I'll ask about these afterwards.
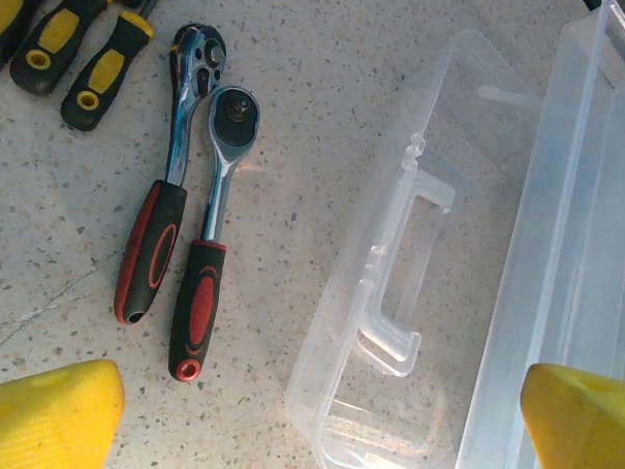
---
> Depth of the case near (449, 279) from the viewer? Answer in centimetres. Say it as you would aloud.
Thirty centimetres.
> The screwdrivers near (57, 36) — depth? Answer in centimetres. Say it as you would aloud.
Seventeen centimetres.
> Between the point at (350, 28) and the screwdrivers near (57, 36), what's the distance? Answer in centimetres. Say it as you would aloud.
Eighteen centimetres.
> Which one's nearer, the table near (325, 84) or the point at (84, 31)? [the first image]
The point at (84, 31).
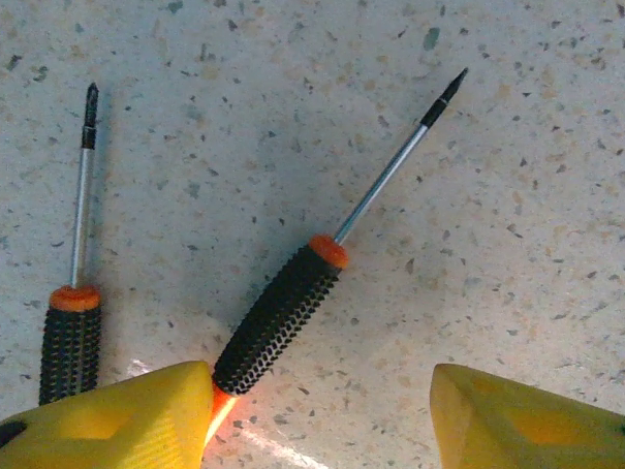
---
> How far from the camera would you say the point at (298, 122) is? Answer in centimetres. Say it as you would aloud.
Ten centimetres.
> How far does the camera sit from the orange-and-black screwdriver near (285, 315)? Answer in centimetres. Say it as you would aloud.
Ten centimetres.
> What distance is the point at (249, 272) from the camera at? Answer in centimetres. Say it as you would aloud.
Eleven centimetres.
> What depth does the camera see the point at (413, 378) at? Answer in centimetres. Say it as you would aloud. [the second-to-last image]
Twenty-eight centimetres.
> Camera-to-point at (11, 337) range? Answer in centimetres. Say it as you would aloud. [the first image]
Seventeen centimetres.
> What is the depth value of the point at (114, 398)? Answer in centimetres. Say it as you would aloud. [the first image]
Nine centimetres.
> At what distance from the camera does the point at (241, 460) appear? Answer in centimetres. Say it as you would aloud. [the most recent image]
Twelve centimetres.
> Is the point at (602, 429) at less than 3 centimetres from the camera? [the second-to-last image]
No.
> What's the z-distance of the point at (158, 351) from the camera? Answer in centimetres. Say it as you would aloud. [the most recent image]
Eleven centimetres.
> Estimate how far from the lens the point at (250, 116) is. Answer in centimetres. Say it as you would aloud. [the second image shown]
Ten centimetres.
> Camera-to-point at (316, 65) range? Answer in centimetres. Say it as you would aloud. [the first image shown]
Twenty-five centimetres.
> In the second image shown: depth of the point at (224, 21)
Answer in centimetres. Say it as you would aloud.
Ten centimetres.
